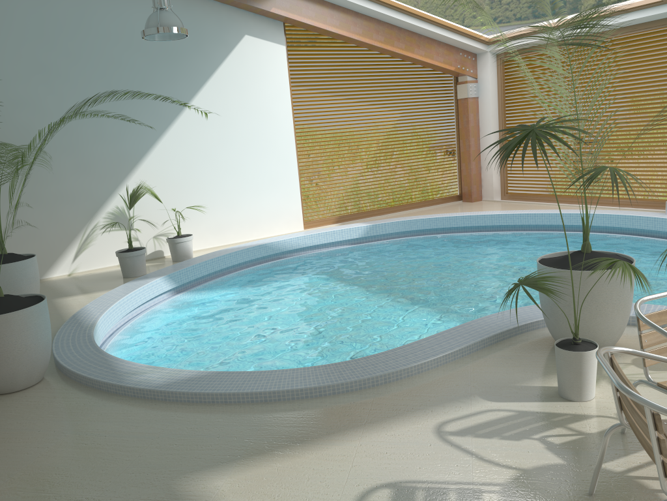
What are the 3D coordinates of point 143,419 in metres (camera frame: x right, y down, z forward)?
(-1.24, 1.10, 3.77)

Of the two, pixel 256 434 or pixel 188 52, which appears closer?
pixel 256 434

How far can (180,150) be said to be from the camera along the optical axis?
9257 millimetres

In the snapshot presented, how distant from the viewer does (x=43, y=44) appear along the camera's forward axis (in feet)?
26.5

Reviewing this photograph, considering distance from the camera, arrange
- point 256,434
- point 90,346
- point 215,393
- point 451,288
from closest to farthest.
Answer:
point 256,434 → point 215,393 → point 90,346 → point 451,288

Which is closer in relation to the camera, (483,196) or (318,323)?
(318,323)

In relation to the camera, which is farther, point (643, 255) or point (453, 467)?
point (643, 255)

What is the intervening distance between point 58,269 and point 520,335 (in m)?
6.79

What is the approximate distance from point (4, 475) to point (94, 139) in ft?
20.6

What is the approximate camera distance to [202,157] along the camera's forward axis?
947cm

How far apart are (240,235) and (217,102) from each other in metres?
2.25

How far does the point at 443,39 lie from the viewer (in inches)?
445

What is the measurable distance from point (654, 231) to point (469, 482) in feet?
24.3

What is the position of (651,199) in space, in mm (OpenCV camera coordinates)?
(5468, -869, 9946)

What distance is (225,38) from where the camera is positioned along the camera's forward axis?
31.0 feet

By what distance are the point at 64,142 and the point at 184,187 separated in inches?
73.9

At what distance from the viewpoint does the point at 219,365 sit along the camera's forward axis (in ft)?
17.2

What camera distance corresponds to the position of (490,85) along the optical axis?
11851 millimetres

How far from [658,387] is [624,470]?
43cm

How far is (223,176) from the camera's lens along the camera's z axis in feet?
31.8

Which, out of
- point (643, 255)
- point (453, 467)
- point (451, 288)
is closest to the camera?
point (453, 467)

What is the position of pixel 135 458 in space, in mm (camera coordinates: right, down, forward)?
(-1126, 1185, 3290)

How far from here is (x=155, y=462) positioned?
3.24m
